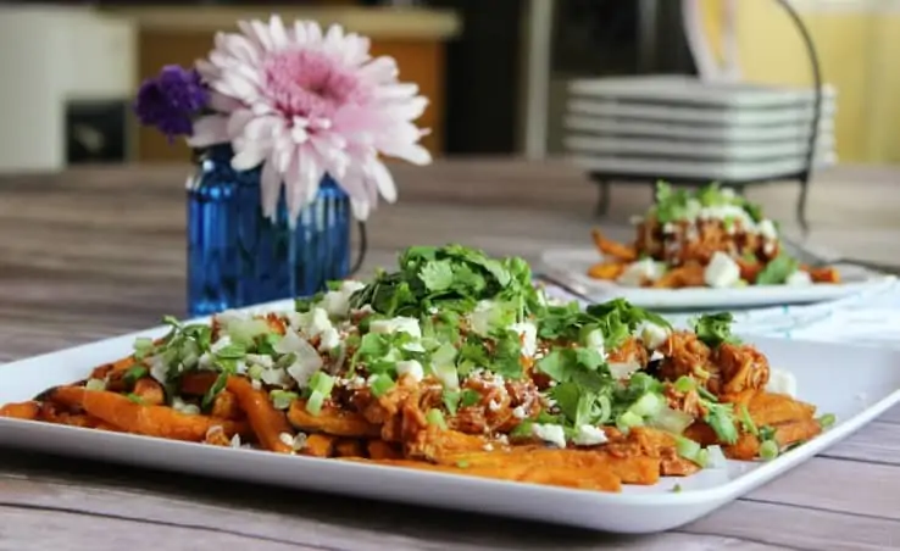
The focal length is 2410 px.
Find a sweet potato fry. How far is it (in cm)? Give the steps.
Position in the image: (521, 473)
Edge pixels: (345, 458), (621, 483)
Span in the image = √((621 − 345)² + (483 − 458)²) = 277 px
True span ≈ 9.2 cm
Depth = focal length × true span / span in the image = 2410 × 9.2 / 277 = 80.0 cm
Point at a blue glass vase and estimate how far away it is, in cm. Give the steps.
Position in the image: (257, 239)
Edge pixels: (188, 228), (349, 252)
Span in the image = √((349 − 188)² + (252 − 228)²) = 163 px
True span ≈ 7.7 cm
Depth = focal length × true span / span in the image = 2410 × 7.7 / 163 = 113.8 cm
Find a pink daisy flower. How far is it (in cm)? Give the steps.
Position in the image: (309, 111)
Edge pixels: (196, 62), (428, 162)
Span in the image = √((428 − 196)² + (162 − 62)²) = 253 px
True span ≈ 11.6 cm
Depth = focal length × true span / span in the image = 2410 × 11.6 / 253 = 110.5 cm
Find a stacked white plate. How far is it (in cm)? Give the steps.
Position in the image: (695, 127)
Edge pixels: (564, 124), (832, 132)
Span in the image = √((832 − 564)² + (132 − 124)²) = 268 px
True span ≈ 17.2 cm
Depth = focal length × true span / span in the image = 2410 × 17.2 / 268 = 154.7 cm
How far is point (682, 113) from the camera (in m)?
1.532
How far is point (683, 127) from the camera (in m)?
1.530
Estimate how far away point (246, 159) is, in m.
1.089
